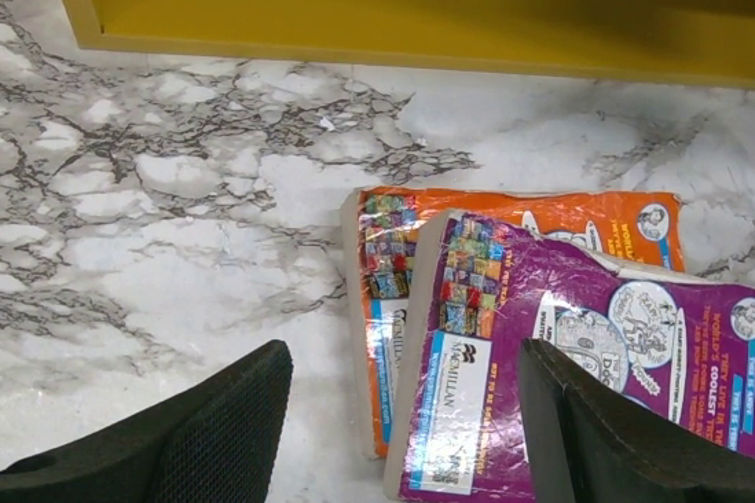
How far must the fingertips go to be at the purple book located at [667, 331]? 0.199 meters
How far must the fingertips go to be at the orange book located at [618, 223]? 0.232 meters
